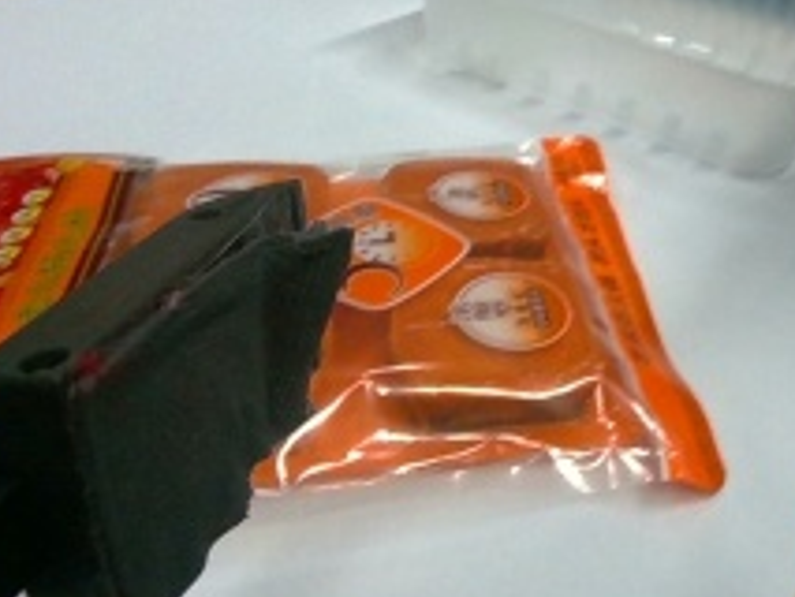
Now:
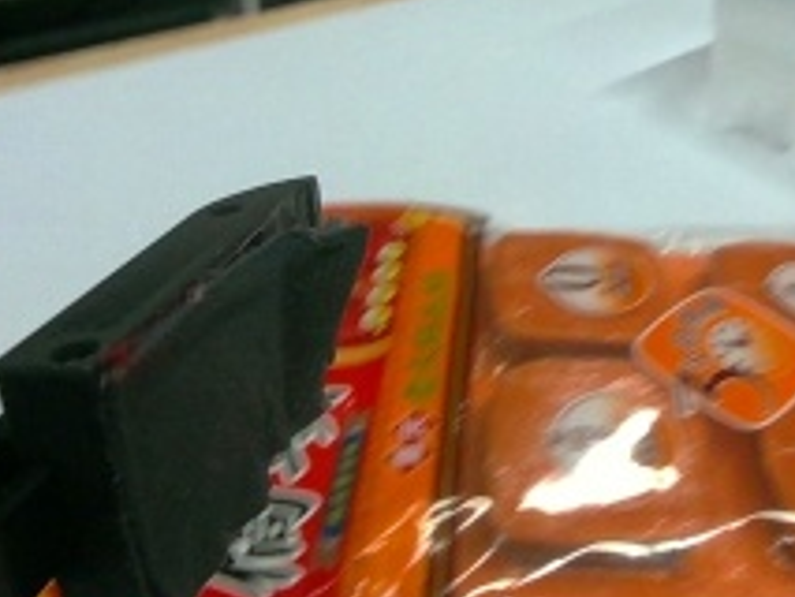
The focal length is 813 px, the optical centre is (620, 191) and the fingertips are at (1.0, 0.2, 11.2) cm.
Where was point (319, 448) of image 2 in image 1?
out of view
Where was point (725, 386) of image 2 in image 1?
[358, 276]
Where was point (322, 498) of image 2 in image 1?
out of view
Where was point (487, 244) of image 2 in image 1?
[139, 180]
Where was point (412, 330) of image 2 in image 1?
[39, 261]
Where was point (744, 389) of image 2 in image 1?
[377, 278]
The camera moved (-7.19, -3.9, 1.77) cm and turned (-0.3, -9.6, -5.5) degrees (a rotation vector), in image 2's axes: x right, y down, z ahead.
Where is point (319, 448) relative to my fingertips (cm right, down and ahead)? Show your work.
Match in image 1: out of view, so can't triangulate
Estimated depth ≈ 22.1 cm
Right of the camera = (x - centre x) * depth / focal length = (319 - 620) * 22.1 / 813 = -8.2 cm
Down from the camera = (y - centre y) * depth / focal length = (448 - 191) * 22.1 / 813 = 7.0 cm
From the fingertips = (right, down, depth) - fingertips = (-8.2, 7.0, 22.1) - (1.0, 0.2, 11.2) = (-9.2, 6.8, 10.9) cm
Between the fingers? no
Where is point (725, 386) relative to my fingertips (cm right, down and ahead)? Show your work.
Match in image 1: (358, 276)
Lens distortion: small
Without the rotation = (358, 276) rotated by (0.3, 9.6, 5.5) degrees = (495, 250)
Disparity in x = 495 - 725 = -230 px
Pixels from centre = 495 - 620 = -125 px
Depth = (focal length * move right - pixels from centre * move ahead) / disparity = (813 * (-7.19) - (-125) * 1.77) / (-230) = (-5845.47 - (-221.25)) / (-230) = -5624.22 / (-230) = 24.5 cm
Right of the camera = (x - centre x) * depth / focal length = (725 - 620) * 24.5 / 813 = 3.2 cm
Down from the camera = (y - centre y) * depth / focal length = (386 - 191) * 24.5 / 813 = 5.9 cm
From the fingertips = (right, down, depth) - fingertips = (3.2, 5.9, 24.5) - (1.0, 0.2, 11.2) = (2.2, 5.7, 13.3) cm
Between the fingers? no
